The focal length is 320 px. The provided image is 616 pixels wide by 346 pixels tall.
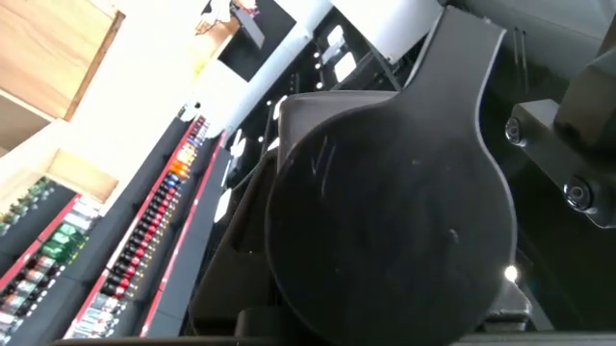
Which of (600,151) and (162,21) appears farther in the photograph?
(162,21)

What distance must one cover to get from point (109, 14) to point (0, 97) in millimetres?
322

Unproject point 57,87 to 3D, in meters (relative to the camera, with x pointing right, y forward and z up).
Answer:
(-0.551, 0.683, 0.183)

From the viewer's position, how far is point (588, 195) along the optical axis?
0.516 ft

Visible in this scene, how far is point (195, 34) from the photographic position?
1.489 metres

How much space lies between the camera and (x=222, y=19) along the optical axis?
148.7 centimetres

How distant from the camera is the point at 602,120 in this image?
0.518 ft

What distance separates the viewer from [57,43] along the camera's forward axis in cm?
63.3

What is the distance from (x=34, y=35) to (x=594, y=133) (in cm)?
87.4

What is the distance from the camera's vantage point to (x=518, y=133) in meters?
0.208

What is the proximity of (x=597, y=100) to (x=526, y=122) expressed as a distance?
0.143 ft

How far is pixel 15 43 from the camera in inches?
24.82

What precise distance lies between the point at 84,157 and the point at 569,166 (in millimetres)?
938

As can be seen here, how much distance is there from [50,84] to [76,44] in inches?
4.68

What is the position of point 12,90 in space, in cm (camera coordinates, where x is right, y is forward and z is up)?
(-63.7, 67.2, 17.3)

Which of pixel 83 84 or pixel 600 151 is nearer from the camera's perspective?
pixel 600 151

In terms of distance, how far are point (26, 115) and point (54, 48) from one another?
18.2 cm

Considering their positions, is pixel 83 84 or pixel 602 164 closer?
pixel 602 164

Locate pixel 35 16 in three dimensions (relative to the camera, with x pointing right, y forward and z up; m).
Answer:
(-0.530, 0.605, 0.300)

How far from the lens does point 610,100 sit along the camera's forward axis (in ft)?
0.503

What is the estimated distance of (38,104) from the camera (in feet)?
2.273
